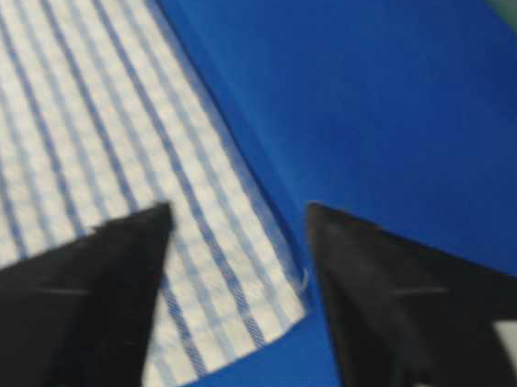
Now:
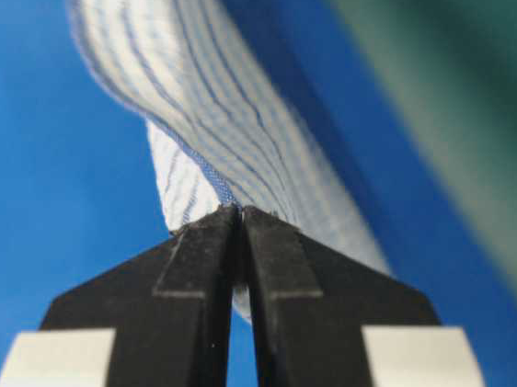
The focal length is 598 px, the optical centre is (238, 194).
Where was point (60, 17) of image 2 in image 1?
out of view
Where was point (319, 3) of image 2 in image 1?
out of view
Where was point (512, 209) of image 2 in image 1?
out of view
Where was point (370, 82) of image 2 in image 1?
out of view
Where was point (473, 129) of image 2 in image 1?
out of view
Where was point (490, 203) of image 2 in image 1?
out of view
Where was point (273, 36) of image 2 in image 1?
out of view
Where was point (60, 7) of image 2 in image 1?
out of view
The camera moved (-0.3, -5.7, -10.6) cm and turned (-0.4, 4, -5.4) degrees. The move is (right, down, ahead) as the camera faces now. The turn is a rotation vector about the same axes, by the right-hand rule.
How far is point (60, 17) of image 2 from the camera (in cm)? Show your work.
Same point in image 1: out of view, so can't triangulate
Depth ~ 47.8 cm
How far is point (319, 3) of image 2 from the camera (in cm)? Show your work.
Same point in image 1: out of view, so can't triangulate
Depth ~ 50.6 cm
